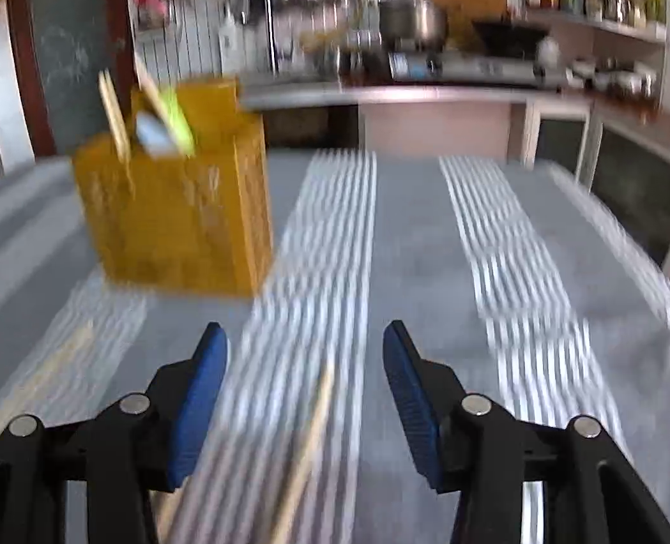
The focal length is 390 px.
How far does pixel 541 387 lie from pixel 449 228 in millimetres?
212

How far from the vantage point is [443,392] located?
8.5 centimetres

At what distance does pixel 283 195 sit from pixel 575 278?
1.117 ft

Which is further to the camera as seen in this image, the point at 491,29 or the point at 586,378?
the point at 491,29

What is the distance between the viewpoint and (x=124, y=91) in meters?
1.369

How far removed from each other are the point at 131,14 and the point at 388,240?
5.045ft

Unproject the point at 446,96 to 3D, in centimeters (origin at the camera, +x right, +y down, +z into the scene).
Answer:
(33.6, -50.2, 103.5)

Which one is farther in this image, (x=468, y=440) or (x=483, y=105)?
(x=483, y=105)

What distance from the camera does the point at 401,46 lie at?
3.727 ft

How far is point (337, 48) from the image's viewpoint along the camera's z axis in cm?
133.1

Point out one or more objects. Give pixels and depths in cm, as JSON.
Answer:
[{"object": "cloth-covered counter", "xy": [428, 267], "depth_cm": 34.9}, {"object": "perforated yellow plastic utensil basket", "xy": [179, 216], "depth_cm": 27.8}]

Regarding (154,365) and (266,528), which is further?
(154,365)

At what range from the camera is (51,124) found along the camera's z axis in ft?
4.529

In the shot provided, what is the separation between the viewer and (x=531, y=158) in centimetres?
121.9

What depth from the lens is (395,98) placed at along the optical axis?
101.3 centimetres

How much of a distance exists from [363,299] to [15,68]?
1.928 m

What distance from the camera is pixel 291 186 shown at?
0.489 metres

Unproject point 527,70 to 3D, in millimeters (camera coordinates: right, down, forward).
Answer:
(676, -659, 1098)
